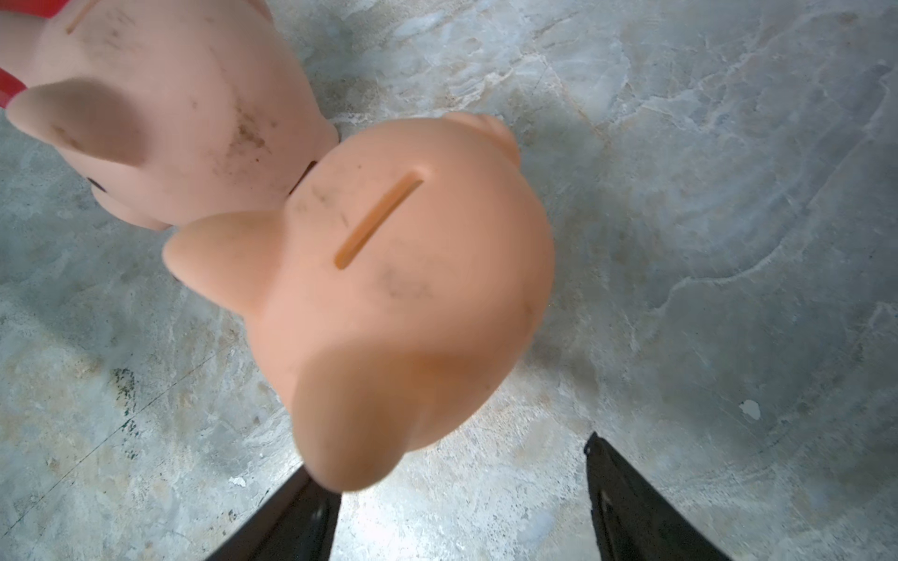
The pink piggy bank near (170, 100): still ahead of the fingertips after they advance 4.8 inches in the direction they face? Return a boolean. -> false
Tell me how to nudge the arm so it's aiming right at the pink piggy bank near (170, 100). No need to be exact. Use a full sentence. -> The lateral and vertical move bringing the gripper in line with the pink piggy bank near (170, 100) is 5 inches left and 4 inches up.
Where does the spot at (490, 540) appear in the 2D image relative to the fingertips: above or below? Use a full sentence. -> In the 2D image, the spot at (490, 540) is below the fingertips.
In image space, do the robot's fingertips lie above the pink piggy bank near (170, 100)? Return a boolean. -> False.
